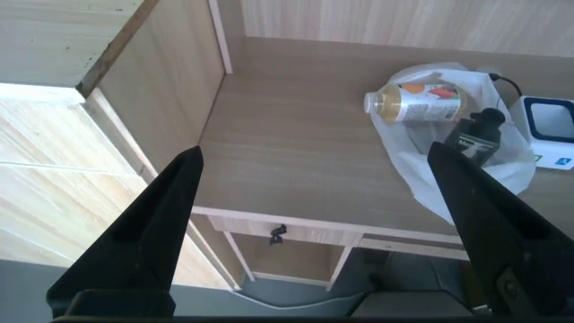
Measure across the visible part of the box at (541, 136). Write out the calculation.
True size ≈ 12.1 cm
Edge pixels: (541, 98), (541, 166)
Size in pixels = 166 − 98 = 68 px
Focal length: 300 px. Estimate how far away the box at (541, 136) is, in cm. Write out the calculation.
Depth = focal length × true size ÷ size in pixels = 300 × 12.1 ÷ 68 = 53.4 cm
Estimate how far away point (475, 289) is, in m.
1.024
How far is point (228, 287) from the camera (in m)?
0.992
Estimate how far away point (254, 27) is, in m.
0.722
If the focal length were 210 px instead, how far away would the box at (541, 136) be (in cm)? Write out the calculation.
Depth = focal length × true size ÷ size in pixels = 210 × 12.1 ÷ 68 = 37.4 cm
